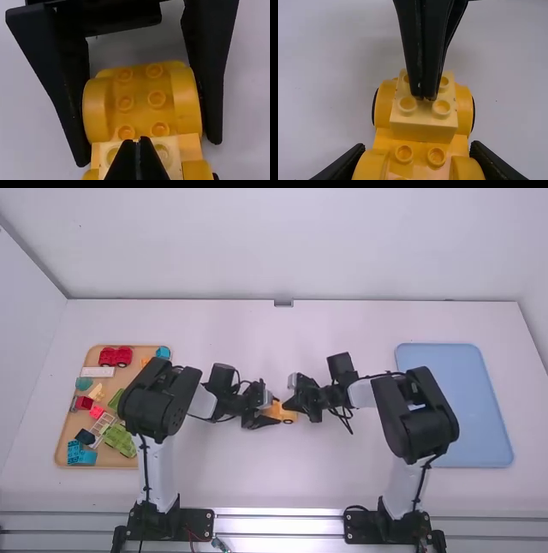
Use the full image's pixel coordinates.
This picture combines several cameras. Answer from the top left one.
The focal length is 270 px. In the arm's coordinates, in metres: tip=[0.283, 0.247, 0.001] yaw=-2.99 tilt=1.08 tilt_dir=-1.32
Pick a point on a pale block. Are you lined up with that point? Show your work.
Pale block: pixel (171, 151)
Spot straight below the gripper: (151, 177)
Gap right in the picture ≈ 0.012 m
Gap up in the picture ≈ 0.003 m
Picture right, in the arm's axes = (cos(yaw), sin(yaw)) = (cos(-2.99), sin(-2.99)) = (-0.989, -0.151)
Picture up, in the arm's axes = (-sin(yaw), cos(yaw)) = (0.151, -0.989)
Move = gap right · picture right + gap up · picture up = 0.012 · (-0.989, -0.151) + 0.003 · (0.151, -0.989) = (-0.011, -0.005) m
Goal = tip + move = (0.283, 0.247) + (-0.011, -0.005) = (0.272, 0.242) m
Length of the move = √((-0.011)² + (-0.005)²) = 0.012 m
Lined up (within 0.02 m)? 0.012 < 0.02, so yes
